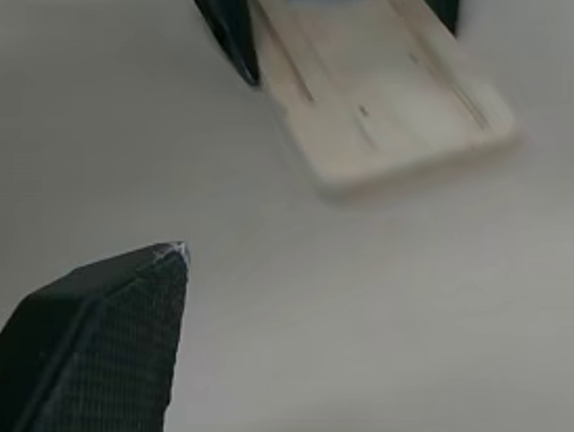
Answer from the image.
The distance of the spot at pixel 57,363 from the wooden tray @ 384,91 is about 7.0 inches.
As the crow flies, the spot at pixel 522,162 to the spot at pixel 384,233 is 1.8 inches.
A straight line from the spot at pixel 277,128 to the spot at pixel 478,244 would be 2.6 inches long.
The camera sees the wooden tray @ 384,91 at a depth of 9.3 inches.
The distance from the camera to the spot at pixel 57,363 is 2.8 inches.
